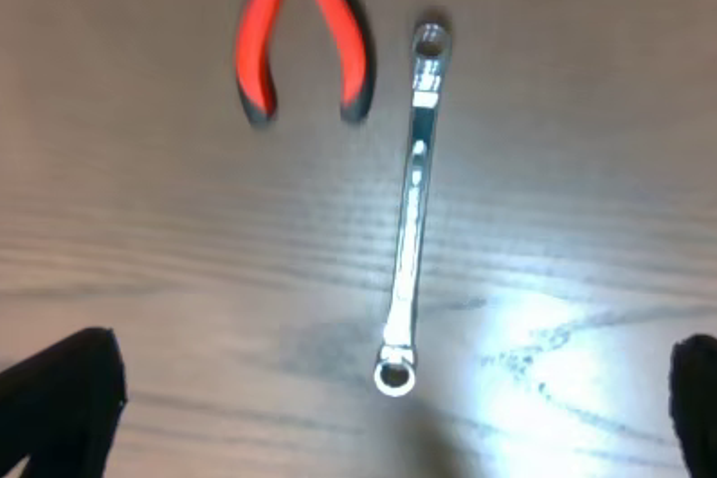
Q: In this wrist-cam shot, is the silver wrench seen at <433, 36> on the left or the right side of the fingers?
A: Pretty sure it's right.
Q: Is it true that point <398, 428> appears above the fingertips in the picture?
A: No.
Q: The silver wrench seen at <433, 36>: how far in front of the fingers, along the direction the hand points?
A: About 157 millimetres, forward only.
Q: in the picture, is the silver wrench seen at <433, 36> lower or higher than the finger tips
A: In the picture, the silver wrench seen at <433, 36> appears higher than the finger tips.
